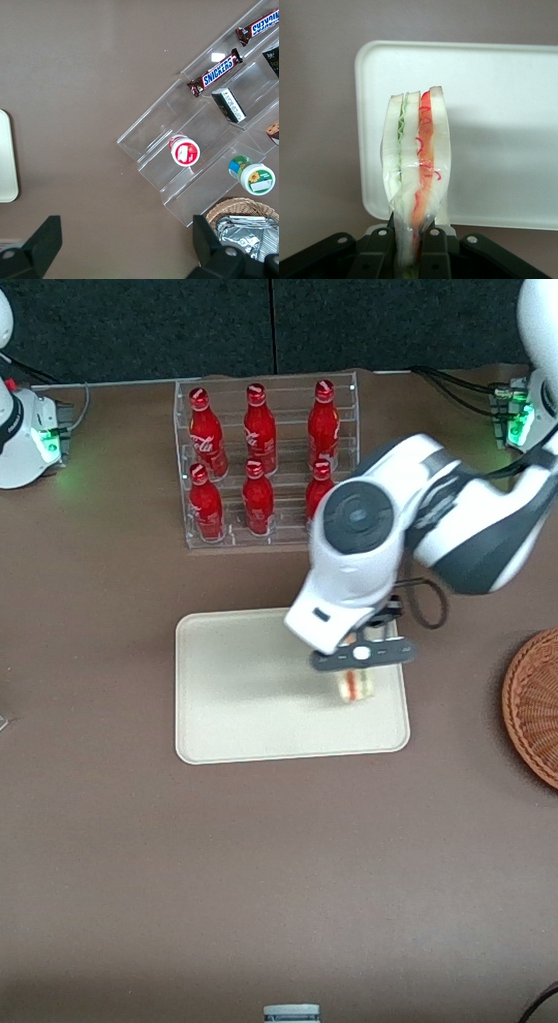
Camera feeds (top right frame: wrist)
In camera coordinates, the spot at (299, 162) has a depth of 14.5 inches.
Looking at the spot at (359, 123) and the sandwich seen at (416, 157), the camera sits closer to the sandwich seen at (416, 157).
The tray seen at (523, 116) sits 12.1 inches from the camera.
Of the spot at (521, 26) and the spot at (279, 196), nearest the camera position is the spot at (521, 26).
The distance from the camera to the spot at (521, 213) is 13.6 inches.
